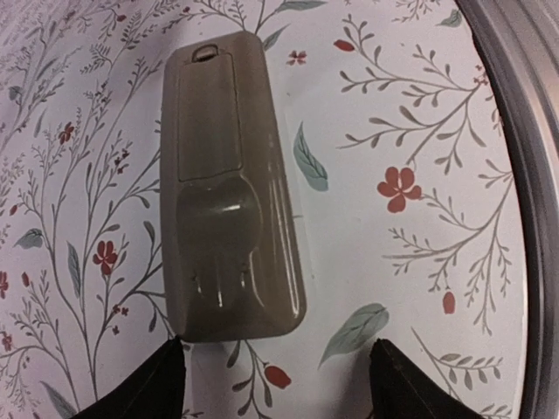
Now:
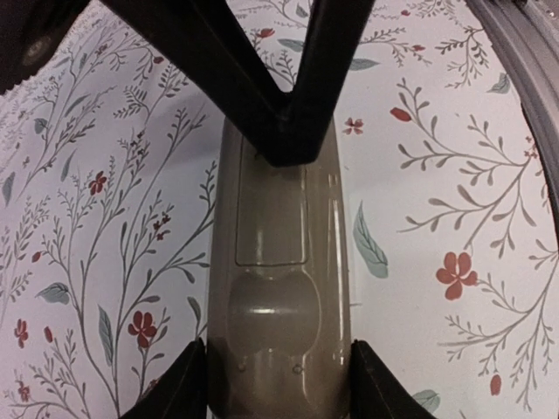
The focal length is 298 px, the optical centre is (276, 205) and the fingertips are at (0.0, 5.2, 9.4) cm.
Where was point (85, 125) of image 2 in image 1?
[54, 84]
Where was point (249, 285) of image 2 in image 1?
[192, 197]
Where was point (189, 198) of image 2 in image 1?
[145, 133]
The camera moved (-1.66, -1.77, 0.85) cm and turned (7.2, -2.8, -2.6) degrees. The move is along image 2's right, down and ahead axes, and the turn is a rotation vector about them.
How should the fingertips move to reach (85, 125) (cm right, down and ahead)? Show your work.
Same point in image 1: (54, 84)
Lens distortion: too large to triangulate
Estimated depth ≈ 17.6 cm
Right of the camera ≈ -13.5 cm
Down from the camera ≈ -5.7 cm
Offset = (right, down, depth) - fingertips = (-13.5, -5.7, 17.6) - (0.0, 5.2, 9.4) = (-13.5, -10.9, 8.2) cm
Between the fingers? no
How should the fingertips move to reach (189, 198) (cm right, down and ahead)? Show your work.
Same point in image 1: (145, 133)
Lens distortion: too large to triangulate
Estimated depth ≈ 13.4 cm
Right of the camera ≈ -4.1 cm
Down from the camera ≈ -0.3 cm
Offset = (right, down, depth) - fingertips = (-4.1, -0.3, 13.4) - (0.0, 5.2, 9.4) = (-4.1, -5.5, 4.0) cm
Between the fingers? no
